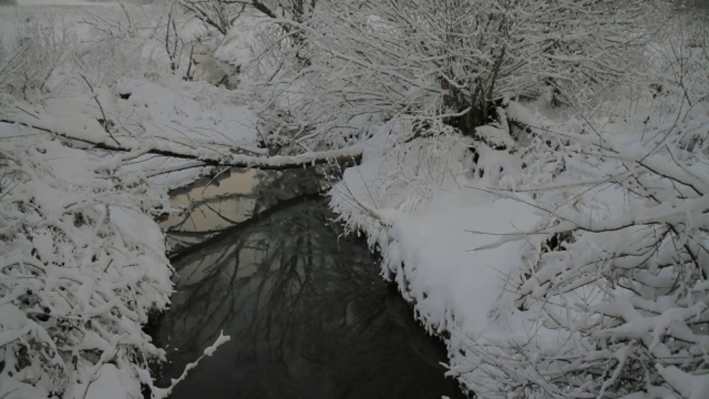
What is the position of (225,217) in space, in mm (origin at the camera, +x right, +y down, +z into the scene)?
(-2890, 406, 9680)

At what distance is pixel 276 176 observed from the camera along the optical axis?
39.3ft

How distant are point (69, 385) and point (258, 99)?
379 inches

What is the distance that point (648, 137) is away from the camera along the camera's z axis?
219 inches

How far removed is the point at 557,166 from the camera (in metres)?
5.96

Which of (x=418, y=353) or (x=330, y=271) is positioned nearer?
(x=418, y=353)

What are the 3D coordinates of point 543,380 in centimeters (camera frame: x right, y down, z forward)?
(101, 97, 231)

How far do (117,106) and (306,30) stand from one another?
545cm

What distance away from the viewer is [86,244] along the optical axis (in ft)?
14.5

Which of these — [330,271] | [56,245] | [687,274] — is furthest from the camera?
[330,271]

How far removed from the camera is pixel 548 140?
738 cm

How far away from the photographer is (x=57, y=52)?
9.63 m

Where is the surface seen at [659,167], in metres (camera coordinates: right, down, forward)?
(1.39, -0.15, 1.97)

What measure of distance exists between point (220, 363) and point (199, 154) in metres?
4.35

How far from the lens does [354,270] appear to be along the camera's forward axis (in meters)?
7.46

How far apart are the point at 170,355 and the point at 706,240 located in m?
5.58

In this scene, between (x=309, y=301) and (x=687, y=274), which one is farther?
(x=309, y=301)

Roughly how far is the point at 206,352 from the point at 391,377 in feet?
8.30

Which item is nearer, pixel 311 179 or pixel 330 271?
pixel 330 271

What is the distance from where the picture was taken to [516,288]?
4145 millimetres

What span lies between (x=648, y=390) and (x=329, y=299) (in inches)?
199

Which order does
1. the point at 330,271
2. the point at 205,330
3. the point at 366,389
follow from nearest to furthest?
the point at 366,389
the point at 205,330
the point at 330,271

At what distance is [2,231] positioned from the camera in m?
3.43
